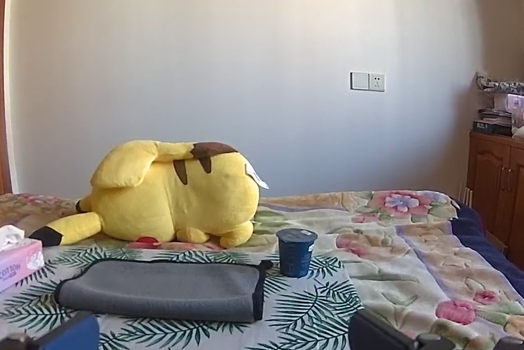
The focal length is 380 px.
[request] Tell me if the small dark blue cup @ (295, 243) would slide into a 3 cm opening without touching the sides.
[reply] no
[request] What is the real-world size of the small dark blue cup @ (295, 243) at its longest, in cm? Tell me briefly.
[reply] Around 7.9 cm long.
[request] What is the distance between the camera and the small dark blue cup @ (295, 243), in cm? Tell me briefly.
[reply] It's roughly 59.2 cm from the lens.
